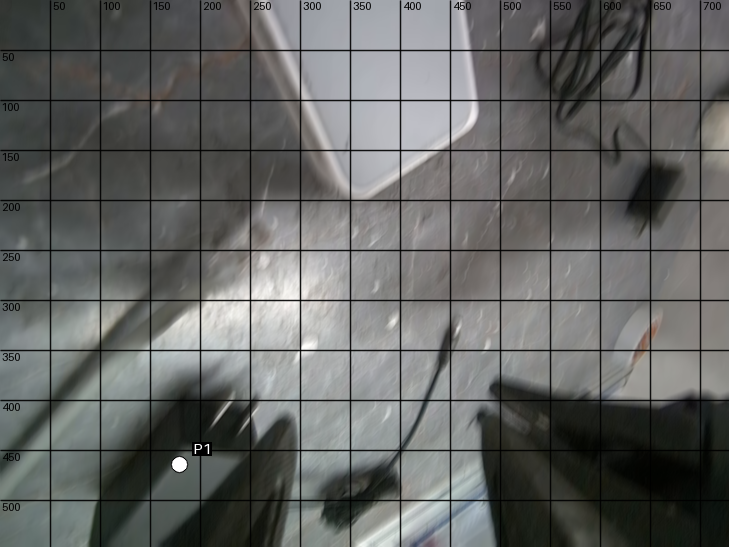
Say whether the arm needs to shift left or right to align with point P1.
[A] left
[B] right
A
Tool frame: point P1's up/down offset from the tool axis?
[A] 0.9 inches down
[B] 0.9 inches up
A
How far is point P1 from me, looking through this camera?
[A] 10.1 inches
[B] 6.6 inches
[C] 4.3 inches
C
